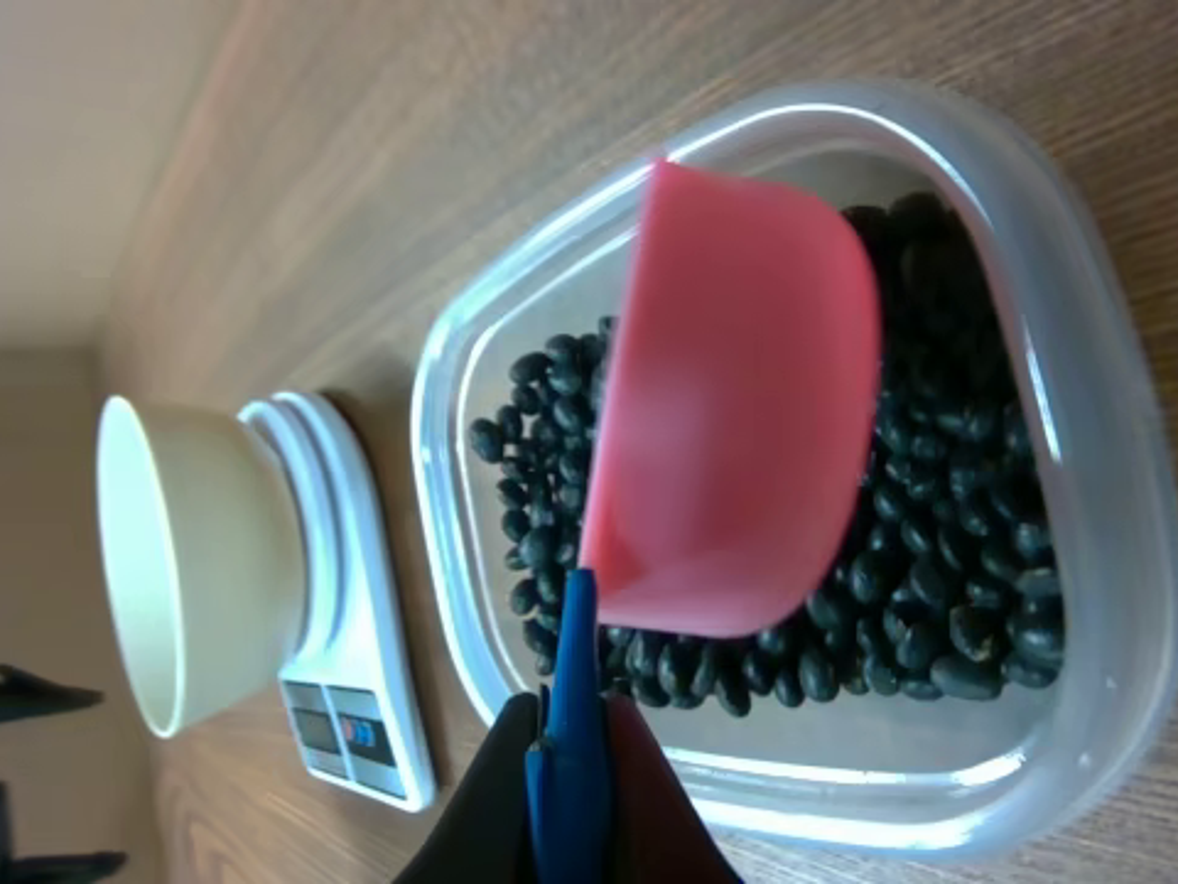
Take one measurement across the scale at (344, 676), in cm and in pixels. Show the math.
Physical size ≈ 21.4 cm
Edges: (289, 393), (369, 796)
Apparent size = sqrt((369 - 289)^2 + (796 - 393)^2) = 411 px
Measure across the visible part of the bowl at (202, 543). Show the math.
Physical size ≈ 13.8 cm
Edges: (180, 406), (226, 705)
Apparent size = sqrt((226 - 180)^2 + (705 - 406)^2) = 303 px
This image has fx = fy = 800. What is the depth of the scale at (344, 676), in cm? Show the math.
Depth = focal length * physical size / apparent size = 800 * 21.4 / 411 = 41.7 cm
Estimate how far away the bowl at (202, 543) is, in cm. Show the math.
Depth = focal length * physical size / apparent size = 800 * 13.8 / 303 = 36.4 cm
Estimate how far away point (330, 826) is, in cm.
51.3
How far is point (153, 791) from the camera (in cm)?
102.7
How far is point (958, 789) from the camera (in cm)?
11.1
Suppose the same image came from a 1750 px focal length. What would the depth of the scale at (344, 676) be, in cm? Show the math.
Depth = focal length * physical size / apparent size = 1750 * 21.4 / 411 = 91.1 cm
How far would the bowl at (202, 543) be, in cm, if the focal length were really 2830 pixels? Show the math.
Depth = focal length * physical size / apparent size = 2830 * 13.8 / 303 = 128.9 cm
